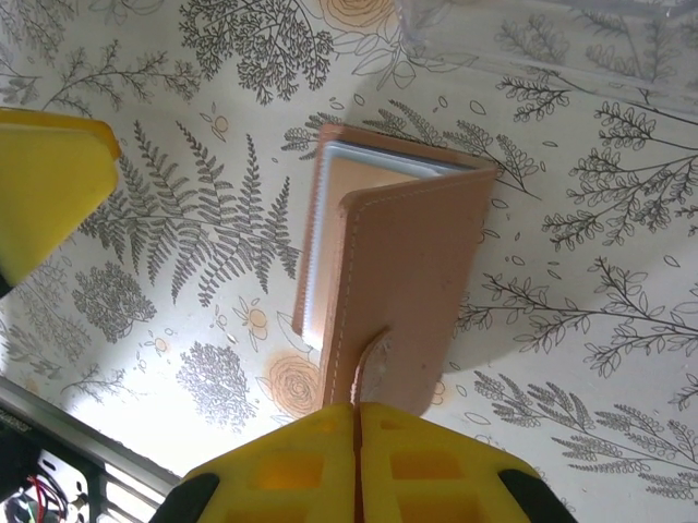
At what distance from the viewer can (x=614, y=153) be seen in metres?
0.145

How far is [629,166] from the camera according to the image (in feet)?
0.473

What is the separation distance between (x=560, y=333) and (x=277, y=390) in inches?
5.83

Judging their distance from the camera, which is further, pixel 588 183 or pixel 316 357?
pixel 316 357

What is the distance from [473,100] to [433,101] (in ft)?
0.050

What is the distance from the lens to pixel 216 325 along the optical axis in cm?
24.2

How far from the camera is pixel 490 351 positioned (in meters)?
0.182

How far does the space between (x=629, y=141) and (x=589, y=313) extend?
0.064m

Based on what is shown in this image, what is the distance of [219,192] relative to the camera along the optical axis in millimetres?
216

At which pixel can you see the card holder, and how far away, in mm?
(420,274), 128 mm

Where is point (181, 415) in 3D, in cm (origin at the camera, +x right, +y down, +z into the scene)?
(-11.2, 10.1, 27.7)

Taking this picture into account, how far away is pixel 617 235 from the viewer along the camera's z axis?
15.1 centimetres

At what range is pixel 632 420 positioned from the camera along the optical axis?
0.166 meters

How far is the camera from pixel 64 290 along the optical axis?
0.291 meters

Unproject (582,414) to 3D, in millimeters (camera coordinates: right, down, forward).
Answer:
(95, 63, 173)

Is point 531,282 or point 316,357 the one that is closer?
point 531,282

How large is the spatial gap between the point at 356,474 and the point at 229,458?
2.1 cm
